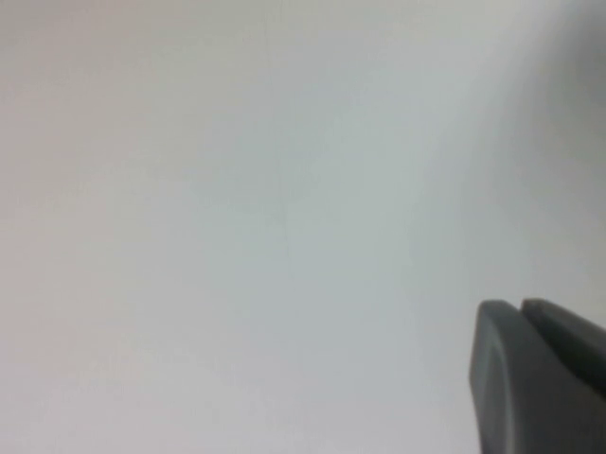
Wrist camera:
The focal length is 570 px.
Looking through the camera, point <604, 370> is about 7.6 cm away.
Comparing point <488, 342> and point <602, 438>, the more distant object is point <488, 342>.
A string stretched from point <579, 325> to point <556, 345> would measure 1.3 cm.
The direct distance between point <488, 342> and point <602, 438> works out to 5.7 cm.
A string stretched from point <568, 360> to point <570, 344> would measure 0.9 cm.
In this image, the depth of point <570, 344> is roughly 8.6 cm.
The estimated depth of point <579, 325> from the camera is 9.5 cm.
